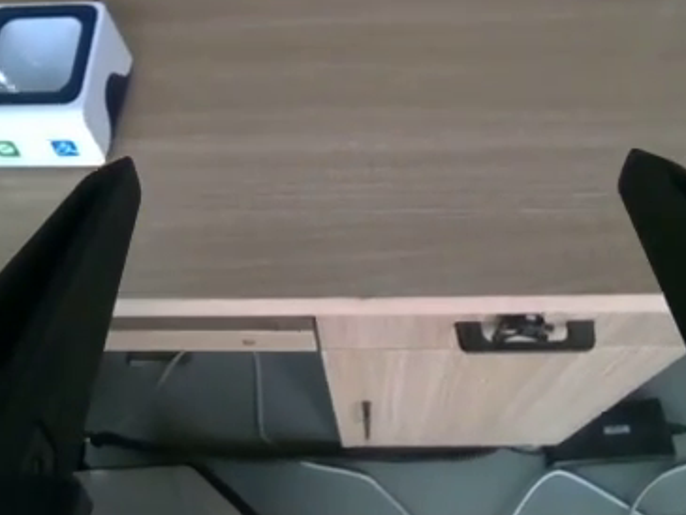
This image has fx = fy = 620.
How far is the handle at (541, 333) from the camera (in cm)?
48.9
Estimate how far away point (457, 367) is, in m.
0.606
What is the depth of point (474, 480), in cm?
100.8
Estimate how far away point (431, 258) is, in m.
0.418
